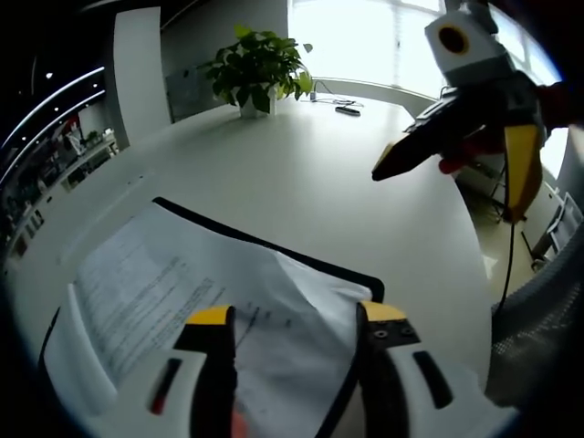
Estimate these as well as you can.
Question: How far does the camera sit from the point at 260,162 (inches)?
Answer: 12.1 in

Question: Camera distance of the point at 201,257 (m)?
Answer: 0.155 m

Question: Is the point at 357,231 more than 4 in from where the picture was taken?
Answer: yes

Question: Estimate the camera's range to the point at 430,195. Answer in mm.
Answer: 231 mm

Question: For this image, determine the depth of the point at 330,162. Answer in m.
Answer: 0.301 m

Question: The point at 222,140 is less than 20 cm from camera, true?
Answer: no

